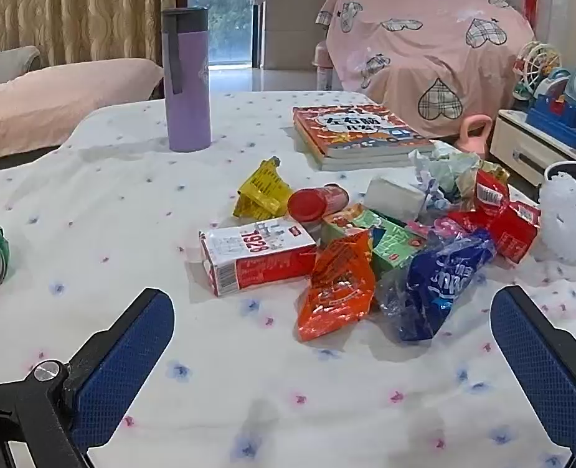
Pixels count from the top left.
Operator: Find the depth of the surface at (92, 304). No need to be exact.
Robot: 27 cm
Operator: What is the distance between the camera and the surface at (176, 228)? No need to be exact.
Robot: 35 cm
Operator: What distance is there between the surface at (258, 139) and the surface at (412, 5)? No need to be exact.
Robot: 166 cm
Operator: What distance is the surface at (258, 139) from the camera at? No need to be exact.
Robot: 54 cm
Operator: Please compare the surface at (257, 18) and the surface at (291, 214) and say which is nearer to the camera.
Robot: the surface at (291, 214)
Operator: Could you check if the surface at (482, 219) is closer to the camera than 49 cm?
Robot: yes
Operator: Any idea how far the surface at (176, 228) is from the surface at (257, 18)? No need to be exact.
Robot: 356 cm
